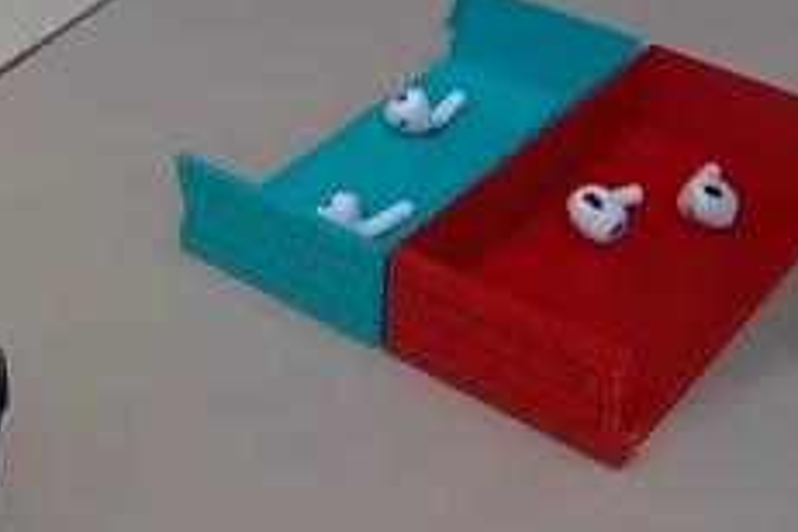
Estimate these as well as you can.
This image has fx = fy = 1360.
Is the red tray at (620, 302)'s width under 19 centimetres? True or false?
true
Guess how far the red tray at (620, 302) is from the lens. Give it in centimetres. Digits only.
37.2
